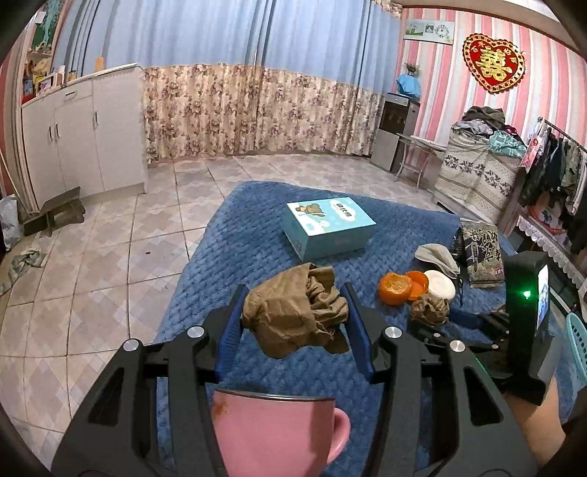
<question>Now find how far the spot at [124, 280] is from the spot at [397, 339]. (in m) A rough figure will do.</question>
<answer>Roughly 1.05 m.</answer>
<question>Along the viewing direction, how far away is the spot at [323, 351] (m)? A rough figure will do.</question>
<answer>Roughly 0.19 m.</answer>
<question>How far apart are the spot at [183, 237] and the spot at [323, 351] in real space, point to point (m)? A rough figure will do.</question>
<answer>Roughly 1.06 m.</answer>
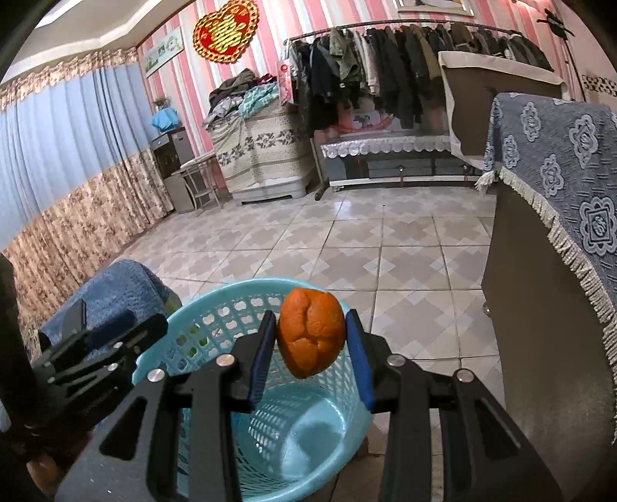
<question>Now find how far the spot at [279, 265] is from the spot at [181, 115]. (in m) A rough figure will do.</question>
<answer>Roughly 2.46 m.</answer>
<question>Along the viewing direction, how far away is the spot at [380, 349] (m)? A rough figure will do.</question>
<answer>Roughly 0.08 m.</answer>
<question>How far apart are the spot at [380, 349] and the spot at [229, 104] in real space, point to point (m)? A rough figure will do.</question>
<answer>Roughly 2.10 m.</answer>
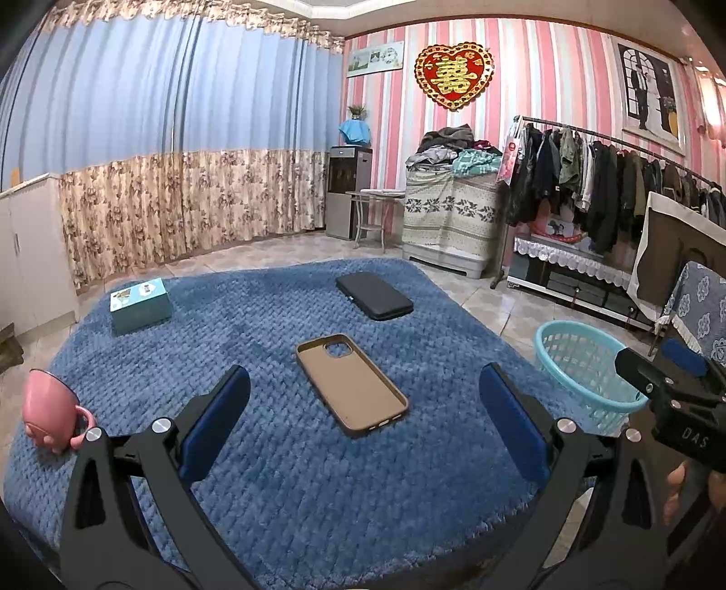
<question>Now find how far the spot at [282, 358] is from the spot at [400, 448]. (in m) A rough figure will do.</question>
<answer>Roughly 0.18 m.</answer>
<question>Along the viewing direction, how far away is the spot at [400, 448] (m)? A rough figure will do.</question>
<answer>Roughly 0.22 m.</answer>
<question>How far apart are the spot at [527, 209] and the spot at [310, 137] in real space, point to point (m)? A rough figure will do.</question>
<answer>Roughly 2.29 m.</answer>
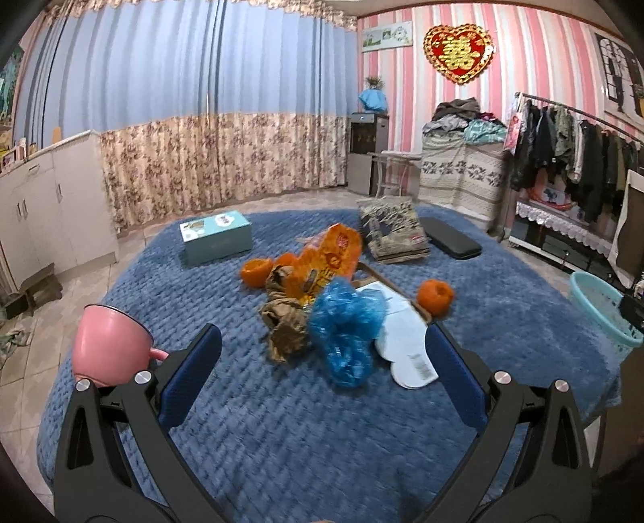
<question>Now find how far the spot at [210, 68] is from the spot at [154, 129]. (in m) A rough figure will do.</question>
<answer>Roughly 0.78 m.</answer>
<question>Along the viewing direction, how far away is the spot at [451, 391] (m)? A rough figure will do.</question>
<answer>Roughly 0.08 m.</answer>
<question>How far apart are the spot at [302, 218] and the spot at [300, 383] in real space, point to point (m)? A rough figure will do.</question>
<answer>Roughly 0.36 m.</answer>
